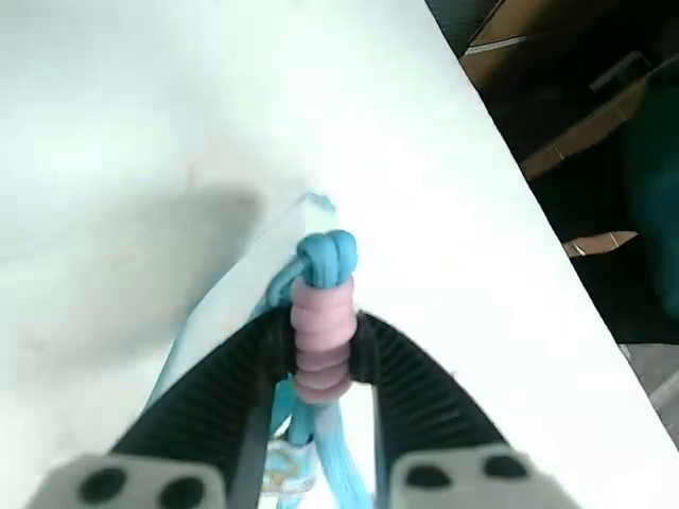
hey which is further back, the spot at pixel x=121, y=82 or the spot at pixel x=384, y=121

The spot at pixel x=384, y=121

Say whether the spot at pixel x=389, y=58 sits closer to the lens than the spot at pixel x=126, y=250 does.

No

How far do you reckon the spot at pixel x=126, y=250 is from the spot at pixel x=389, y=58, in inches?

11.5 inches

